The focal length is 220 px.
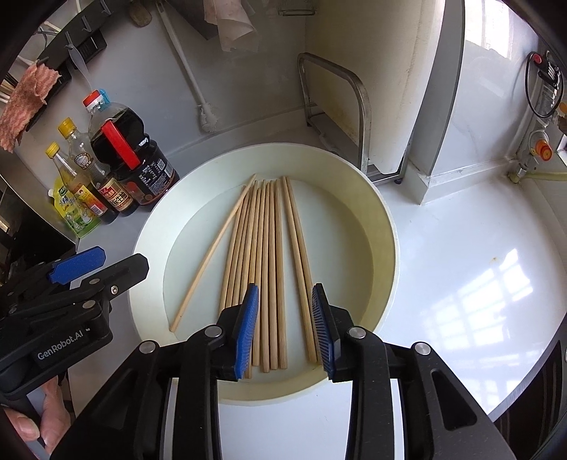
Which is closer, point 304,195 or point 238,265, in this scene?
point 238,265

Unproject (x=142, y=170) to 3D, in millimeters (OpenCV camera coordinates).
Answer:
(-240, -118, 295)

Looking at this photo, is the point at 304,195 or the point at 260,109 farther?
the point at 260,109

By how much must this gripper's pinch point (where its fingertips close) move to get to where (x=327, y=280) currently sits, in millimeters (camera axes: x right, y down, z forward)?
(43, 5, 92)

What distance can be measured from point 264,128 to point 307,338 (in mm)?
390

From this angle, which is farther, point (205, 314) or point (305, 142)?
point (305, 142)

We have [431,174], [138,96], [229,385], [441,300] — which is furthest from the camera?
[138,96]

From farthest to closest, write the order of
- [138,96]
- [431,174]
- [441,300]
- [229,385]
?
[138,96]
[431,174]
[441,300]
[229,385]

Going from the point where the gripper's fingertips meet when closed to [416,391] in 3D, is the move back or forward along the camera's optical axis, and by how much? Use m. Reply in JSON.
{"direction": "back", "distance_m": 0.081}

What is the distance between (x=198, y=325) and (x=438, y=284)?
0.955 feet

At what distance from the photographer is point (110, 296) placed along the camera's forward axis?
91 mm

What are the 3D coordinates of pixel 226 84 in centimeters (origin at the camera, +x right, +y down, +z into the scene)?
(-10.4, -27.9, 30.5)

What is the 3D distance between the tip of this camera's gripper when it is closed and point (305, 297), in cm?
8.7

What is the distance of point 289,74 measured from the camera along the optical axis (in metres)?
0.318

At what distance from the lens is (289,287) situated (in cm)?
22.4

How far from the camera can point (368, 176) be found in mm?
284

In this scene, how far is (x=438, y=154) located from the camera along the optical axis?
210mm

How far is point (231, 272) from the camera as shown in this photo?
0.243 meters

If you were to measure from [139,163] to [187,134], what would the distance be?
0.429ft

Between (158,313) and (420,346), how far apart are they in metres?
0.263

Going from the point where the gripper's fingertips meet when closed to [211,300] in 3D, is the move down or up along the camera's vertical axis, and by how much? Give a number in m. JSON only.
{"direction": "down", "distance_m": 0.032}

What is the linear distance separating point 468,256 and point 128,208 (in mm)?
611

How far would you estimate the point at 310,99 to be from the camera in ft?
1.147

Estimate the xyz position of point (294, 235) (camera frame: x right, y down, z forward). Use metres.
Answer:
(0.011, -0.007, 0.249)

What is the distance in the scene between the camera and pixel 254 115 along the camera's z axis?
1.234ft

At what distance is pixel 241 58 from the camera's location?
0.887 feet

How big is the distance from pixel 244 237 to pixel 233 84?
28.4 cm
